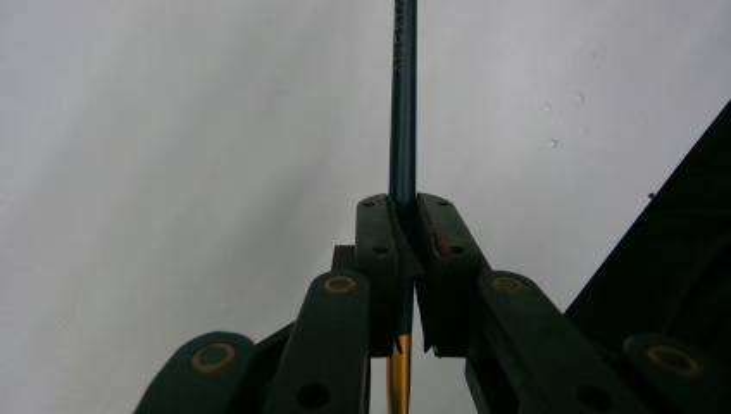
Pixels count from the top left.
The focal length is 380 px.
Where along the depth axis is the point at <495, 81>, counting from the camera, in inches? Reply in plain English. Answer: Measured from the camera, the point at <495, 81> is 6.4 inches away.
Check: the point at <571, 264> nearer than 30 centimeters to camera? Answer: yes
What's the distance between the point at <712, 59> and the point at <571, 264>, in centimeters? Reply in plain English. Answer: The point at <571, 264> lies at a distance from the point at <712, 59> of about 11.0 centimeters.
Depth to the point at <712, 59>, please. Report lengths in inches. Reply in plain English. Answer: The point at <712, 59> lies at roughly 6.6 inches from the camera.
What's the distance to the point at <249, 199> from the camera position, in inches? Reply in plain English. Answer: The point at <249, 199> sits 6.5 inches from the camera.
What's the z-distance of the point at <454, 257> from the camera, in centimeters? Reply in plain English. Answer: The point at <454, 257> is at a depth of 7.4 centimeters.
